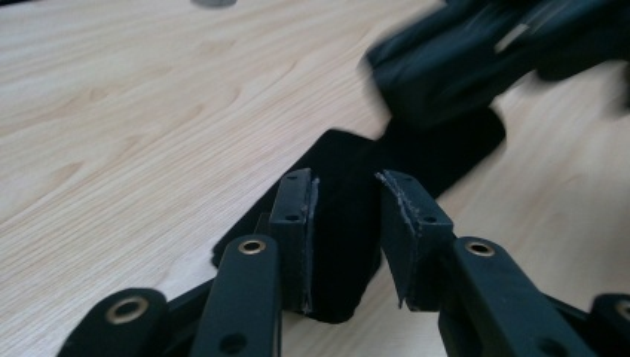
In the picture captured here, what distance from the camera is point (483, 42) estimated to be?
0.296 ft

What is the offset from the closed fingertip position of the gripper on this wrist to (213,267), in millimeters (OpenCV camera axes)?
(-58, 35, 40)

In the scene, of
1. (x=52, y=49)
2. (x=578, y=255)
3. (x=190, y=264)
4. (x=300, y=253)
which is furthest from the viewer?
(x=52, y=49)

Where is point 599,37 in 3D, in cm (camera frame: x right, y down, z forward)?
(7.2, -3.6, 8.1)

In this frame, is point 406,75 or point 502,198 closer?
point 406,75

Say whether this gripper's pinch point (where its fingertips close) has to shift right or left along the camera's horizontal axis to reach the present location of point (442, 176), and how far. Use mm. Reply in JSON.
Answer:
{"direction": "right", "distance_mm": 35}

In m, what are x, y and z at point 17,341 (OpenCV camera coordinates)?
(-0.117, 0.064, 0.126)

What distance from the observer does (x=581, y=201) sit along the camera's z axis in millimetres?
205

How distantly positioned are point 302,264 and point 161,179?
139mm

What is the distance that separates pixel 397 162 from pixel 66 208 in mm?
169

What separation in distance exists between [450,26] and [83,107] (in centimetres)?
23.2

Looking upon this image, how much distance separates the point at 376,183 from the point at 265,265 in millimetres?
54

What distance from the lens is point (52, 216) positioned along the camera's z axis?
0.16m

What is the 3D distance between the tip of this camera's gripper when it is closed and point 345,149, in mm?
21

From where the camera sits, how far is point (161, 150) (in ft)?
0.66

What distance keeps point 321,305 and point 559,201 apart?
0.603ft

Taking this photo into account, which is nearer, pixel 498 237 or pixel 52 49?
pixel 498 237

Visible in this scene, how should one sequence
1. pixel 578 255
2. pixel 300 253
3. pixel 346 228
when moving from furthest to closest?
1. pixel 578 255
2. pixel 346 228
3. pixel 300 253

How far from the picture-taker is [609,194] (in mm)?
212

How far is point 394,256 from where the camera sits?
0.09 m

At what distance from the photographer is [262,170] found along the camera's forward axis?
0.648 feet

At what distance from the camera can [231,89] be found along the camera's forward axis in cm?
24.8

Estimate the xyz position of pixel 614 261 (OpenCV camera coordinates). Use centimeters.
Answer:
(16.5, 4.5, 17.7)

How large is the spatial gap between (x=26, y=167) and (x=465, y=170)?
0.750ft

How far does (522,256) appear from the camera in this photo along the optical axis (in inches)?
6.84

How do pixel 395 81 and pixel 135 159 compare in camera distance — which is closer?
pixel 395 81

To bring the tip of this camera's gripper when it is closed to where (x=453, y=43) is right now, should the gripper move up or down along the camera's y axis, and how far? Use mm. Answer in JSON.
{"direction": "up", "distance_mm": 49}
